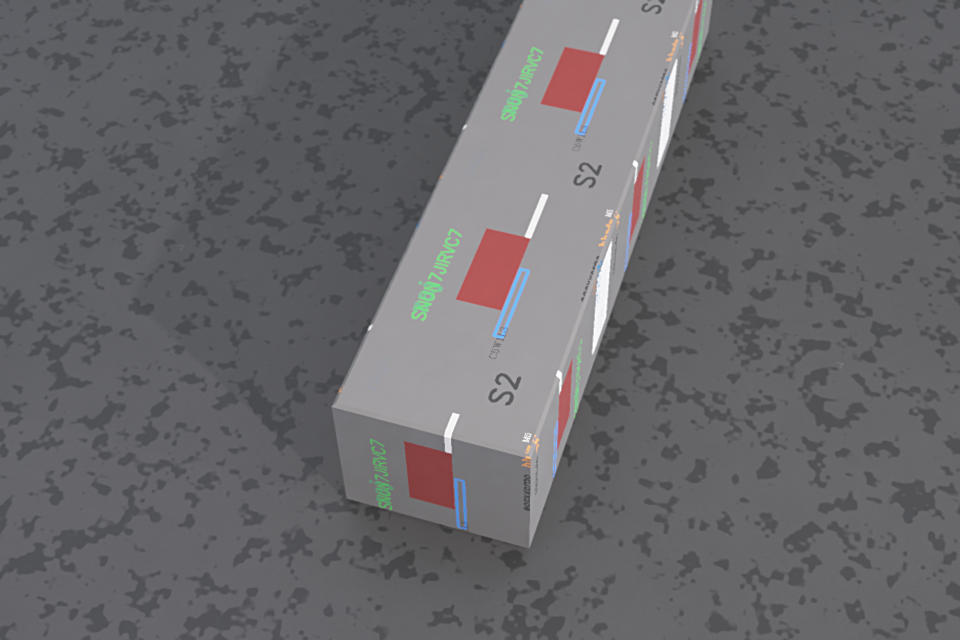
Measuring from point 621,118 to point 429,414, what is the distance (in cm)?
9.9

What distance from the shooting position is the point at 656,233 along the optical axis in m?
0.392

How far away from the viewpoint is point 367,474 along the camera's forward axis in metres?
0.330

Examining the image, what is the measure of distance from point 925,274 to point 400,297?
14.2cm

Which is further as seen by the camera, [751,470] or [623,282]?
[623,282]

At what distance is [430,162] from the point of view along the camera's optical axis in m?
0.410

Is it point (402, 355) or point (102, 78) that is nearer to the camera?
point (402, 355)

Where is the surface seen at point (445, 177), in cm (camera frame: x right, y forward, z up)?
(-0.8, 35.3, 3.4)

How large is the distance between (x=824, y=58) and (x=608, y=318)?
0.119m

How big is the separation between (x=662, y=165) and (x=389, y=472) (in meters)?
0.132

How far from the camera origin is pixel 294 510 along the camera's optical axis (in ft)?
1.116

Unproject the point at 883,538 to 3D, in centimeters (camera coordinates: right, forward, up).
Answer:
(9.1, 33.3, -4.9)

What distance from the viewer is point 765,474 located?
344mm

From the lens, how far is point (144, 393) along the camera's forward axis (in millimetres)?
362

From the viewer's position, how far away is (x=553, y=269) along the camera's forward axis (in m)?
0.334

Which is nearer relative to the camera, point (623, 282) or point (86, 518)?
point (86, 518)

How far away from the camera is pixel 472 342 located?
0.322 m
